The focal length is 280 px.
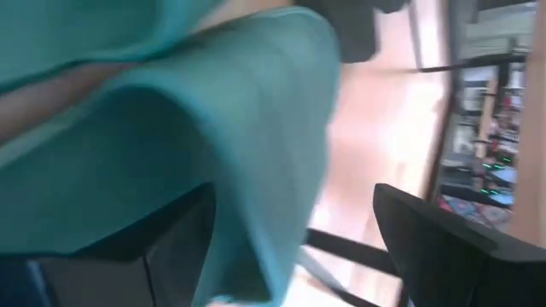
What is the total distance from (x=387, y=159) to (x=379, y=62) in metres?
0.14

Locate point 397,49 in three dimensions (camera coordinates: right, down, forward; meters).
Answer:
(0.170, -0.142, 0.375)

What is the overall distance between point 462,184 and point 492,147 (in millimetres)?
603

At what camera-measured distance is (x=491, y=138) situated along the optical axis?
348.1 centimetres

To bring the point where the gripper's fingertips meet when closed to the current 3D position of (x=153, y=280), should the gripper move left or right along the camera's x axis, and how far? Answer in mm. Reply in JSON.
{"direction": "left", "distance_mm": 37}

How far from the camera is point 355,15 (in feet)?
0.63

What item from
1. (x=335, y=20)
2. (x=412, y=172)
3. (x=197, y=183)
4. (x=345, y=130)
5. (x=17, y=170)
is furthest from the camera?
(x=412, y=172)

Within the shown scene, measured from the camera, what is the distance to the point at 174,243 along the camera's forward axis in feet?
0.23

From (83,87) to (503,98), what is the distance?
484.6 cm

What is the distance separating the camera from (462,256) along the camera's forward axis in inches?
2.47

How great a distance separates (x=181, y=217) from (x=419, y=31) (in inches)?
19.93

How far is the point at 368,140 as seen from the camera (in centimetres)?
33.2

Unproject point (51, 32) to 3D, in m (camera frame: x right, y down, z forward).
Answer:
(-0.071, -0.039, 0.088)

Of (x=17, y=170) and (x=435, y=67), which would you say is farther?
(x=435, y=67)

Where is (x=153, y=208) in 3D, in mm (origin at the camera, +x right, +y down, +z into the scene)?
(-48, 22, 112)

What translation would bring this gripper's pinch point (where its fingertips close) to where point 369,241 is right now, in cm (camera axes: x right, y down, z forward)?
(12.2, 10.1, 26.5)

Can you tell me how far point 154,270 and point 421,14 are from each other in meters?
0.54

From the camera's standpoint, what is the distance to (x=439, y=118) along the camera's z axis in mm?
665

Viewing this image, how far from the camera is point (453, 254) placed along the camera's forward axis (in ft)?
0.21

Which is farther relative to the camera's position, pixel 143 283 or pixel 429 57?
pixel 429 57

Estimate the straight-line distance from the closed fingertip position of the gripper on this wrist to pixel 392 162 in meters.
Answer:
0.35

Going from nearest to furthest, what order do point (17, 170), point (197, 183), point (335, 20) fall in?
point (17, 170), point (197, 183), point (335, 20)

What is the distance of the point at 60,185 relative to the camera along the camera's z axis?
0.09m

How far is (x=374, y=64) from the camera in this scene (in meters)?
0.32

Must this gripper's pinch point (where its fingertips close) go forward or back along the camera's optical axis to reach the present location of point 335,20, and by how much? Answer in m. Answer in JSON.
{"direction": "forward", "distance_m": 0.074}

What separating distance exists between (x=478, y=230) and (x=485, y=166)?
428.4 centimetres

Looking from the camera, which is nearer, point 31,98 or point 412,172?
point 31,98
